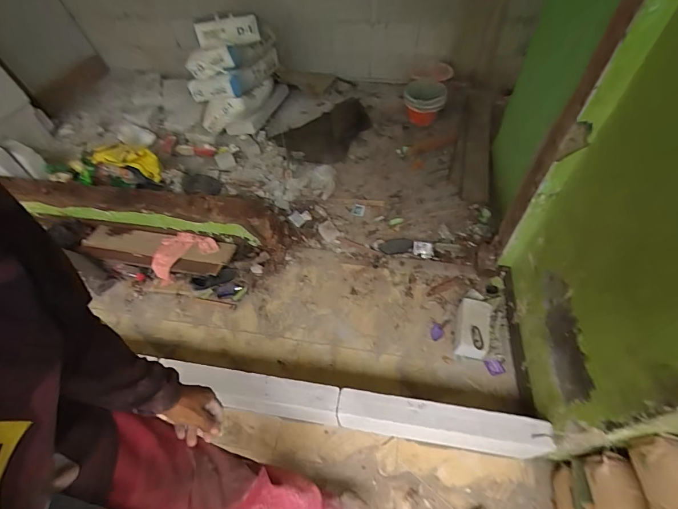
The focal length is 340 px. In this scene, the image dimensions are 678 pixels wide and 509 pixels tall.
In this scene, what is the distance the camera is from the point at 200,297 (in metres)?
1.558

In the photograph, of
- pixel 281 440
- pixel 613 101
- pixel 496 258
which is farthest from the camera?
pixel 496 258

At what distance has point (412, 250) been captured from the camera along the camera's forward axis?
166.7cm

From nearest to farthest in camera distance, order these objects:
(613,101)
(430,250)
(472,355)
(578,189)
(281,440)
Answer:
(613,101) < (578,189) < (281,440) < (472,355) < (430,250)

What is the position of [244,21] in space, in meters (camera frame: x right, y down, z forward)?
(-0.562, -1.388, 2.042)

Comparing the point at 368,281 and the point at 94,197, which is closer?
the point at 368,281

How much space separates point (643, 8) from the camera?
733 mm

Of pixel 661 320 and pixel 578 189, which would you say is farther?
pixel 578 189

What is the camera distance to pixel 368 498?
1.068 metres

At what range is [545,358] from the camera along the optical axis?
41.70 inches

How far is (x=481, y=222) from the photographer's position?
179.1 centimetres

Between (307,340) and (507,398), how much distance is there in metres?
0.771

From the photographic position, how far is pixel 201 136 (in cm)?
237.7

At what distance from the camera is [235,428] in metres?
1.192

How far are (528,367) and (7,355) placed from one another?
128.5cm

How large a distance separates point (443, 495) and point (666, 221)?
95.3cm

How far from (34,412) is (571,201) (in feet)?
4.210

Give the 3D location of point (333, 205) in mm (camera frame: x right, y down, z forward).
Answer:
(-31, -277, 1945)

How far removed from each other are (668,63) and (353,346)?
3.978ft

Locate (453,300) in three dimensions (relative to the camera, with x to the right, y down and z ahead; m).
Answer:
(0.498, 0.199, 1.484)

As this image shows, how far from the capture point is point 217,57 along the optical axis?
2.097 metres

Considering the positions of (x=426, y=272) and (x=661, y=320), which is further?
(x=426, y=272)

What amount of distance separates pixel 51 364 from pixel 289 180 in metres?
1.863
